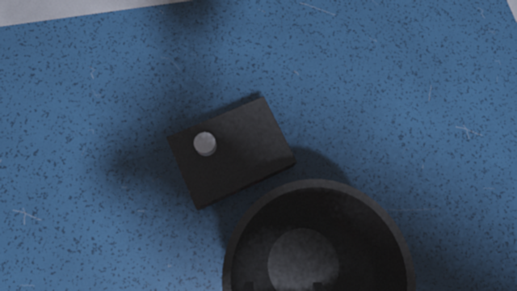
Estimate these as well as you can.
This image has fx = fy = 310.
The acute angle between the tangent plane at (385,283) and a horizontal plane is 71°.
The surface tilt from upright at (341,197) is 9°.
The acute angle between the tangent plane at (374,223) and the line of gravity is 9°.
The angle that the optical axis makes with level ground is 76°.
